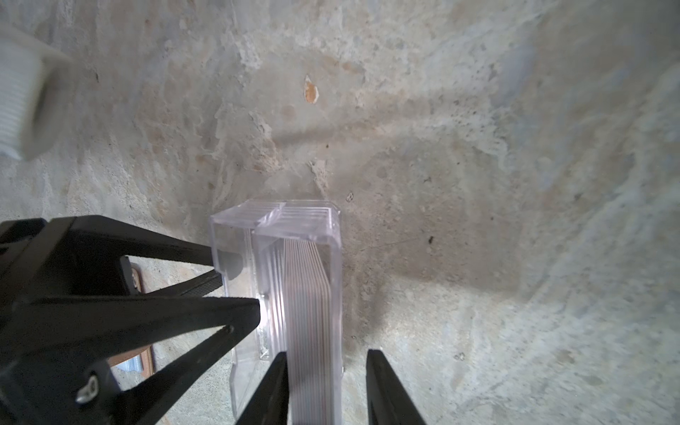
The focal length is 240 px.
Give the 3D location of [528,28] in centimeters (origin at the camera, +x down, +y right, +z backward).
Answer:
(-7.1, 7.5, -8.9)

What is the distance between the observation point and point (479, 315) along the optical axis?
11.6cm

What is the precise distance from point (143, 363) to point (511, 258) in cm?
30.3

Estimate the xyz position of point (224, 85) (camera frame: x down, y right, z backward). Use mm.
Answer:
(-80, -61, -141)

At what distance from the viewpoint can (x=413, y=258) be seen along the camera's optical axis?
0.122 meters

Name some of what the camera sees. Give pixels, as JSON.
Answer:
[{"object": "clear plastic box", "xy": [239, 239]}]

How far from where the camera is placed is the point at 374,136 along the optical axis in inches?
4.59

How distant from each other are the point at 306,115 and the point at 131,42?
13.8cm

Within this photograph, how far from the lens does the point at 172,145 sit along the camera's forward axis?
6.50 inches

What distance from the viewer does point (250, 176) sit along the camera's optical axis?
0.147 metres

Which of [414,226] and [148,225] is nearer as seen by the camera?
[414,226]

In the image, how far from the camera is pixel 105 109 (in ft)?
0.598

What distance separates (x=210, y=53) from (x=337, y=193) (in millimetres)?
108

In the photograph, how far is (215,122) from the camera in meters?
0.149

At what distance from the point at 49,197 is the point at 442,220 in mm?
355

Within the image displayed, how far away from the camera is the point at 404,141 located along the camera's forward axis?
0.112 metres

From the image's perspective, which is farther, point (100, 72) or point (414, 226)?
point (100, 72)

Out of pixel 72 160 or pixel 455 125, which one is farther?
pixel 72 160
